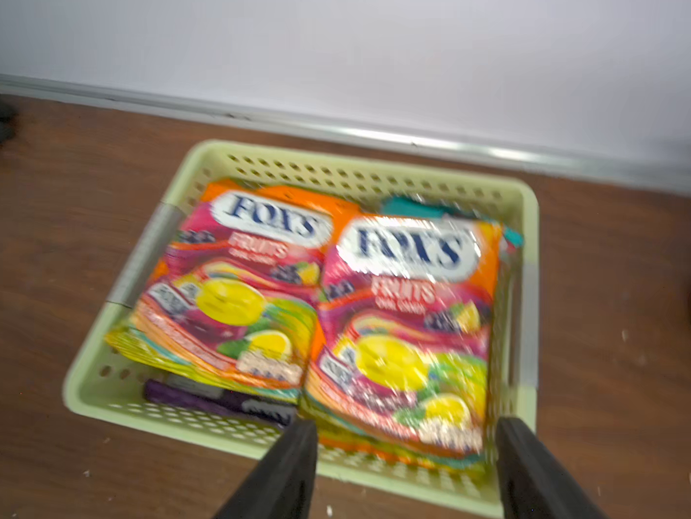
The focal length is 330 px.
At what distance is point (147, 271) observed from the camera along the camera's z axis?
0.938 ft

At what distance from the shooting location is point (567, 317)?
0.284m

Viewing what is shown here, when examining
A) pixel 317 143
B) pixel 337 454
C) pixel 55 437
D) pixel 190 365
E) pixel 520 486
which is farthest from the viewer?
pixel 317 143

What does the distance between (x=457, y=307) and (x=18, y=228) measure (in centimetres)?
52.0

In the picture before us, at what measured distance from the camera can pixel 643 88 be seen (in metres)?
0.261

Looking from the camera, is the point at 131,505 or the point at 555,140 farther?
the point at 555,140

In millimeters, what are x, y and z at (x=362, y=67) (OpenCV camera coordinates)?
(20, -186, 338)

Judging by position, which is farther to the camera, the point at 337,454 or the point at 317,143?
the point at 317,143

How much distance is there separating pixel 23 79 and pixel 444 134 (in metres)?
0.583

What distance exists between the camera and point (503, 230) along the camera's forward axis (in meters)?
0.234

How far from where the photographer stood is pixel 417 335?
0.727 feet

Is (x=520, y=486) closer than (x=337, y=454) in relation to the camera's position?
Yes

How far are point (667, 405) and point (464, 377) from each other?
194mm

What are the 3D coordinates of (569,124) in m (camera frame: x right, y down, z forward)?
(0.233, -0.131, 0.310)

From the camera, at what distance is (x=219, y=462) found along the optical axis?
11.47 inches

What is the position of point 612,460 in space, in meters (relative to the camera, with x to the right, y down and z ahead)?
(0.209, 0.147, 0.236)

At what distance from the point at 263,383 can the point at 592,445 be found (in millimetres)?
259

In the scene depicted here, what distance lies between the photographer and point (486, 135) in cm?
35.6

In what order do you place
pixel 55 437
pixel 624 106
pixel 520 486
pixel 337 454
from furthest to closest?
pixel 55 437 → pixel 624 106 → pixel 337 454 → pixel 520 486

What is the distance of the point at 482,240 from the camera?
22.8 cm

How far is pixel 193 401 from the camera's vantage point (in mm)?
275

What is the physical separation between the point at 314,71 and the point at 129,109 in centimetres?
30.6

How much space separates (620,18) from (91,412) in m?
0.468
